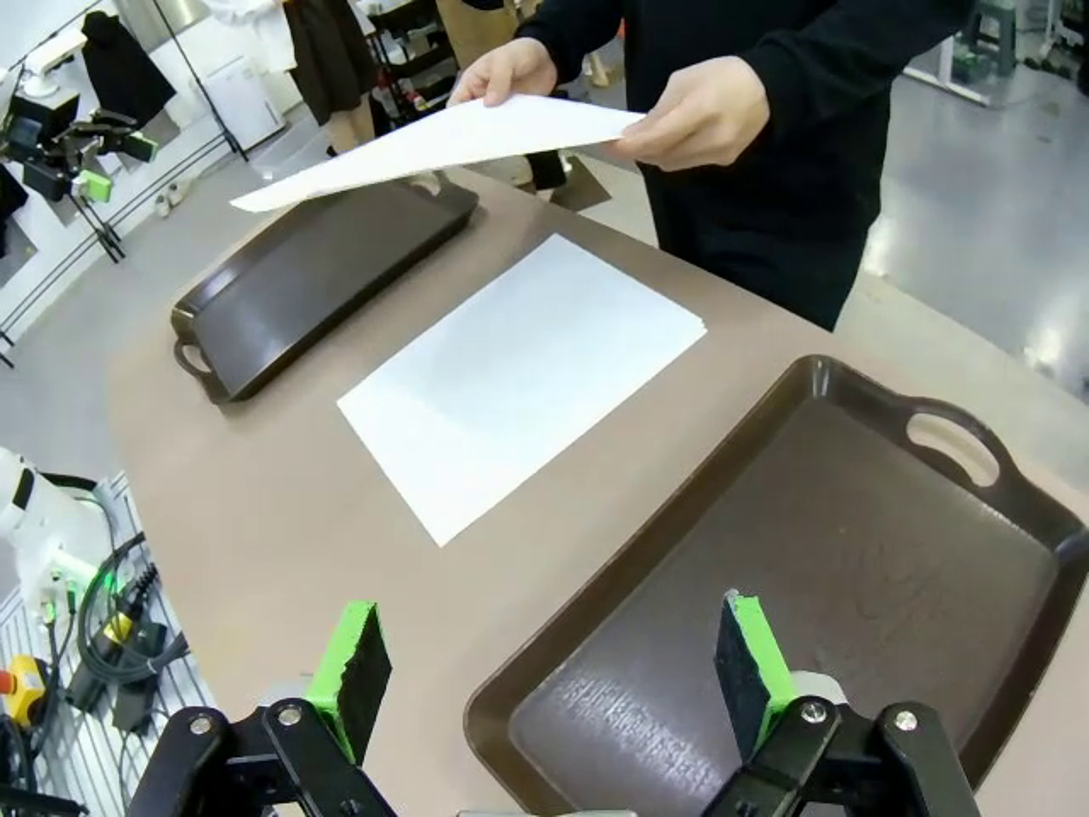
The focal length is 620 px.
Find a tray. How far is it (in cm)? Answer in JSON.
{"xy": [912, 582], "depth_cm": 36.3}
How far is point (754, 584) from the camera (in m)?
0.393
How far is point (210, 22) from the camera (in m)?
2.939
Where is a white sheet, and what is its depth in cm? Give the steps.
Pixel: (470, 409)
Edge pixels: (388, 476), (633, 279)
Span in the image = √((633 - 388)² + (476 - 279)²) = 314 px
Real span ≈ 30.0 cm
Distance = focal length · real span / span in the image = 620 · 30.0 / 314 = 59.2 cm
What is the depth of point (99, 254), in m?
3.360
